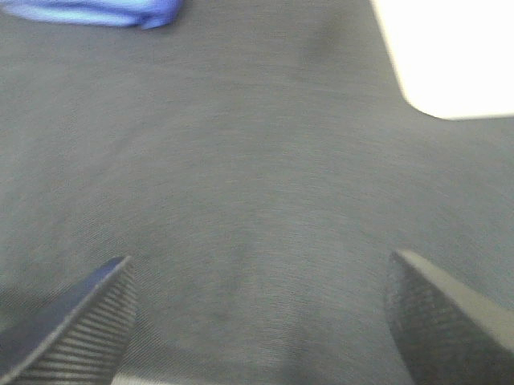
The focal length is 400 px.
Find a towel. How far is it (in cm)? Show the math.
Pixel: (147, 14)
Endpoints: (13, 14), (176, 14)
Size in the image = 176 − 13 = 163 px
True size ≈ 18.7 cm
Distance = focal length × true size ÷ size in the image = 400 × 18.7 ÷ 163 = 45.9 cm
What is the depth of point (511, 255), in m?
0.319
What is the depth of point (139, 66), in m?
0.422
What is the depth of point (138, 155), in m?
0.373
